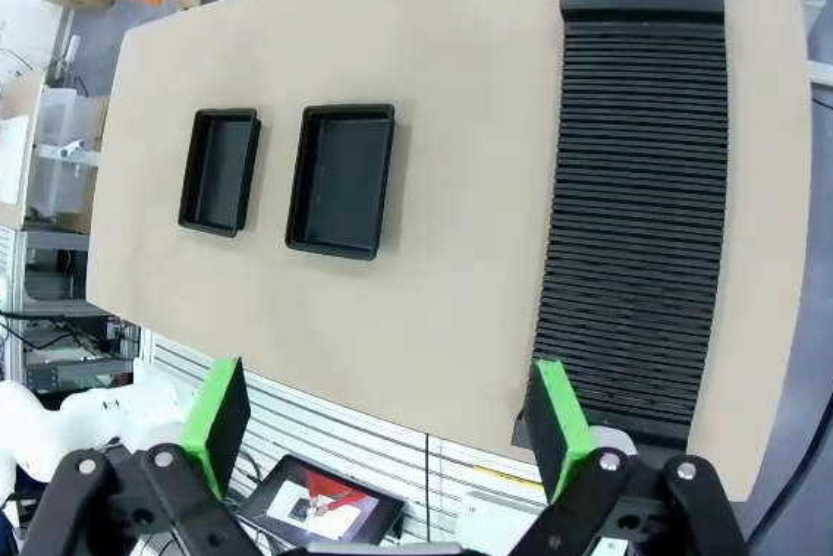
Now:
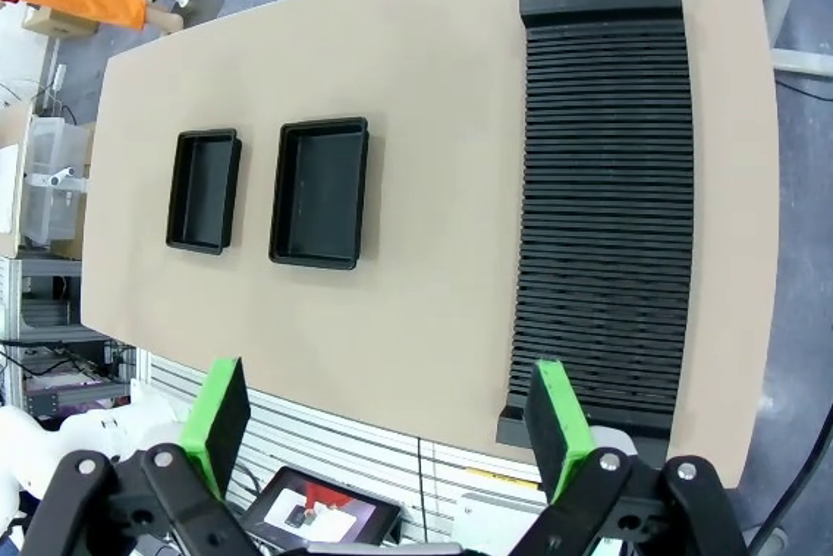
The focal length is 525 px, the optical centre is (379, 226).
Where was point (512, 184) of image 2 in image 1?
[542, 181]
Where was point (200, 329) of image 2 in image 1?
[209, 312]
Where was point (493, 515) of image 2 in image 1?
[497, 515]
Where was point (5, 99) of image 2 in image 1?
[17, 68]
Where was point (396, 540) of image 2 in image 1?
[398, 535]
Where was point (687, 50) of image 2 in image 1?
[725, 57]
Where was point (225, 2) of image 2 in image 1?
out of view
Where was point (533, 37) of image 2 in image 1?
[571, 32]
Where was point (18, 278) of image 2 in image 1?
[23, 249]
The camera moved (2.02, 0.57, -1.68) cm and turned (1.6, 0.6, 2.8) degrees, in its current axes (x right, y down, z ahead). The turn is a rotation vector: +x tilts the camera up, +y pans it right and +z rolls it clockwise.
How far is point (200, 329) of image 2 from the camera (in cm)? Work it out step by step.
Match in image 1: (209, 312)
Lens distortion: too large to triangulate
Estimated depth ≈ 80.6 cm
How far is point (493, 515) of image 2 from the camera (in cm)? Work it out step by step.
Match in image 1: (497, 515)
Lens distortion: too large to triangulate
Estimated depth ≈ 65.8 cm
